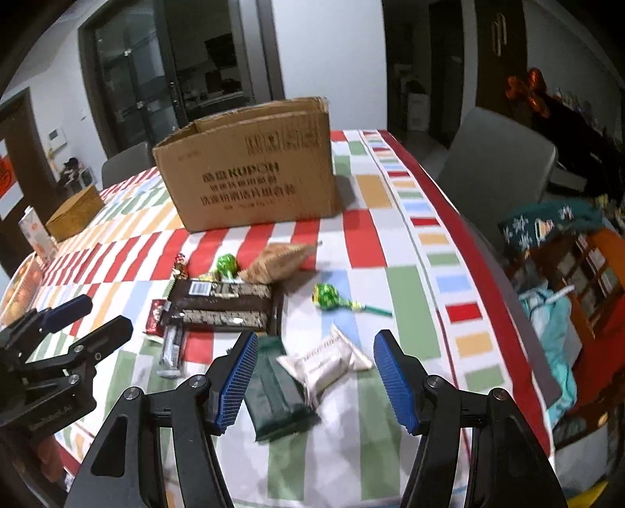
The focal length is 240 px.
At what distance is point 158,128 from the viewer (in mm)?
1310

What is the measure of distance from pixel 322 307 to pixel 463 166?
28.40 inches

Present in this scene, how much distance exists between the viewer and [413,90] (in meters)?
2.55

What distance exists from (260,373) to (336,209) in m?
0.25

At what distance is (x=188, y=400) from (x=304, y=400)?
12.2 centimetres

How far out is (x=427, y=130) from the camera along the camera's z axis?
2850 millimetres

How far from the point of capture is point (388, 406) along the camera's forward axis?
163mm

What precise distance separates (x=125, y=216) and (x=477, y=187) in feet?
3.23

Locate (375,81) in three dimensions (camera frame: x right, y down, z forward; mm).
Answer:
(341, -1078, 1046)

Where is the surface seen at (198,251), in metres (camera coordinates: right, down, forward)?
(-0.167, -0.025, 0.315)

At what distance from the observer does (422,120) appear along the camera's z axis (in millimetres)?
2741

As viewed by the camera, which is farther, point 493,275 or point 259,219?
point 259,219

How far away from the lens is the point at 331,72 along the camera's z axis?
1021 mm

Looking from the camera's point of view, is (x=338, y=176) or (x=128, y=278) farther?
(x=338, y=176)

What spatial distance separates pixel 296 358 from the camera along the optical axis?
179 millimetres

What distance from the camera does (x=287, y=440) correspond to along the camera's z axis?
151 millimetres

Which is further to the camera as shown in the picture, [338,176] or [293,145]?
[338,176]
